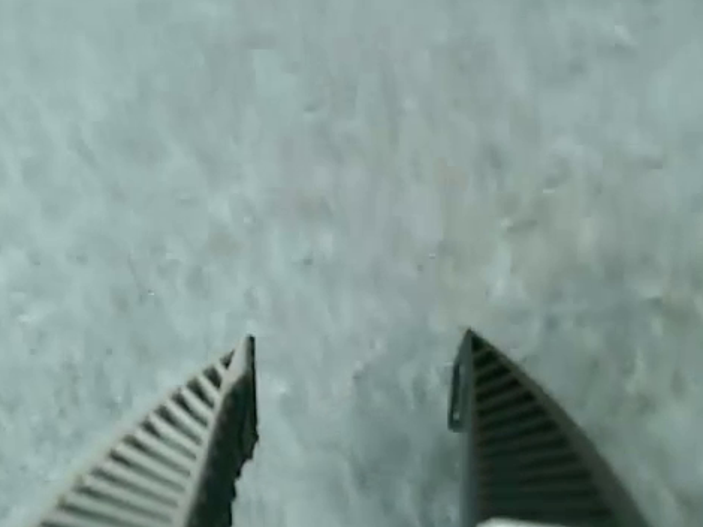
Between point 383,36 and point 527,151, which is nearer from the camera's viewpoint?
point 527,151

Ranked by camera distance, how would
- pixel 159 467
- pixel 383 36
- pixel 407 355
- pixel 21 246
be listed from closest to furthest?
pixel 159 467, pixel 407 355, pixel 21 246, pixel 383 36

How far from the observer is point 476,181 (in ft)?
0.663

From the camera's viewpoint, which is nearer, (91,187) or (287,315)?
(287,315)

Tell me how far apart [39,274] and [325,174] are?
9.1 centimetres

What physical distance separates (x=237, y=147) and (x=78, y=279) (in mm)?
64

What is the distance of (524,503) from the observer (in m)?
0.084

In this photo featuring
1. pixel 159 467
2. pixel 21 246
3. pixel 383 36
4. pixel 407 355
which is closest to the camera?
pixel 159 467

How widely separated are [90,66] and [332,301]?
0.135 meters

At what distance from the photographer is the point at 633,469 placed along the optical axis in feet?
0.532

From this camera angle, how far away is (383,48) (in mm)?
235

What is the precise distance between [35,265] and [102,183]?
0.110ft

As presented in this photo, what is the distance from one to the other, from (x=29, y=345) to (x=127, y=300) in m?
0.030

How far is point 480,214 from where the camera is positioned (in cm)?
19.7

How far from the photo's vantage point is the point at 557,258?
0.617 feet

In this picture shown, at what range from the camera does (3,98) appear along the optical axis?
238 mm

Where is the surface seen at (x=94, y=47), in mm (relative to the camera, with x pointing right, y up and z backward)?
(-96, 81, -248)

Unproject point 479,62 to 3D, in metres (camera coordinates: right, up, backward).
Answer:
(0.042, 0.067, -0.226)

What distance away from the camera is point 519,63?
22.4cm

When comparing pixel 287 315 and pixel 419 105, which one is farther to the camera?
pixel 419 105

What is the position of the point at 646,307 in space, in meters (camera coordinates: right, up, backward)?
(0.075, -0.011, -0.180)

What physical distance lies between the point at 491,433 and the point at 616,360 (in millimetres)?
91

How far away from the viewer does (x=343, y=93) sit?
8.89 inches
